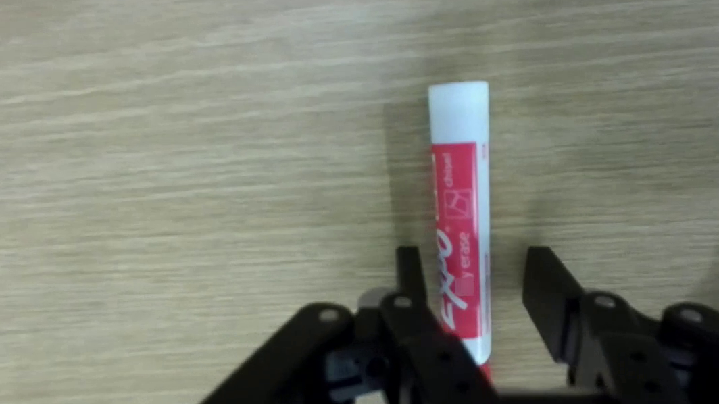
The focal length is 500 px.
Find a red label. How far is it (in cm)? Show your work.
Position in the image: (454, 157)
Edges: (437, 242), (478, 240)
Size in the image = sqrt((478 - 437)^2 + (242 - 240)^2) = 41 px
True size ≈ 1.3 cm
Distance from the camera = focal length * true size / size in the image = 500 * 1.3 / 41 = 15.9 cm
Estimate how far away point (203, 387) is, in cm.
18.3
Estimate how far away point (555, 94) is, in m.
0.155
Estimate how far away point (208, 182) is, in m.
0.166
